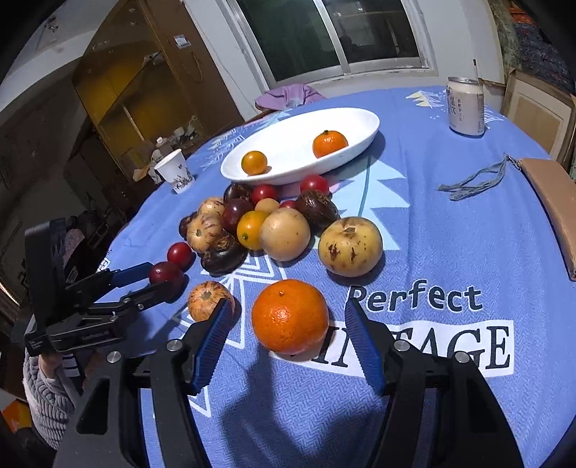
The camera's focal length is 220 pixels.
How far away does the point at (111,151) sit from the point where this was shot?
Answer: 56.3 inches
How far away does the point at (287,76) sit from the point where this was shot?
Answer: 48.8 inches
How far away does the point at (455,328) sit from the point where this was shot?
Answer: 3.9 inches
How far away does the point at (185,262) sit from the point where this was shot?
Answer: 9.3 inches
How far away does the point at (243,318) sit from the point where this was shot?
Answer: 6.5 inches
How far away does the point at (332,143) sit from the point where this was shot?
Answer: 9.2 inches
